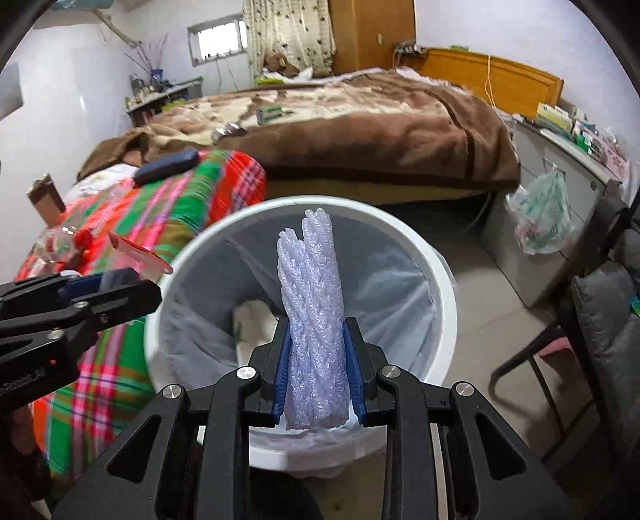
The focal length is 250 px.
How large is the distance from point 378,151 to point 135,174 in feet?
1.880

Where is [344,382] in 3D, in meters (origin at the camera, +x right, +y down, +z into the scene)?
(0.012, 0.046, 0.089)

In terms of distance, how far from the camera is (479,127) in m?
0.600

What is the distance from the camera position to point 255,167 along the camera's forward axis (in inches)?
19.35

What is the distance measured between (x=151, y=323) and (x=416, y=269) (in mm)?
222

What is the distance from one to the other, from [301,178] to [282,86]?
4.095 ft

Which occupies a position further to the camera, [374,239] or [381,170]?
[381,170]

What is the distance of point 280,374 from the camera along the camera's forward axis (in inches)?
3.07

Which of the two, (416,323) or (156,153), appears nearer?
(416,323)

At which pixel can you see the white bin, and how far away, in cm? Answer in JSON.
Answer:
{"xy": [438, 288], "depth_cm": 16.3}

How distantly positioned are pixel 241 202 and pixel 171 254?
236mm

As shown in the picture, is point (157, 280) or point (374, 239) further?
point (374, 239)

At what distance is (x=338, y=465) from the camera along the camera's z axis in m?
0.093

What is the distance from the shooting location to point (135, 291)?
99 mm

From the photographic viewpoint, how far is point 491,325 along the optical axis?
0.626 metres

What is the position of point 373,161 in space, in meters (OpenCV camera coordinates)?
(0.159, -0.273, 0.592)

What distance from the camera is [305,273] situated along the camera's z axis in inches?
4.54

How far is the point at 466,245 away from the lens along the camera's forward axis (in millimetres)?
859
